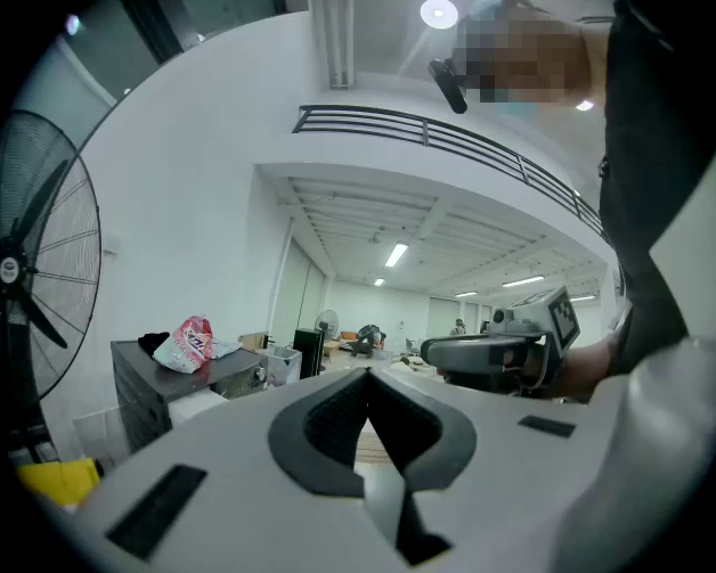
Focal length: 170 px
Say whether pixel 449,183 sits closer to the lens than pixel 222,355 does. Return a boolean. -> false
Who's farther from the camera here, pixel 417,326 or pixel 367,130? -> pixel 417,326
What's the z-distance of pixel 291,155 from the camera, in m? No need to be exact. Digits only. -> 1.4
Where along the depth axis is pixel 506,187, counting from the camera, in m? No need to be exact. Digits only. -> 1.4
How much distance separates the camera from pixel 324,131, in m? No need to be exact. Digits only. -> 1.6
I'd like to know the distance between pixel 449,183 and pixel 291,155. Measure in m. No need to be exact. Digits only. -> 1.5
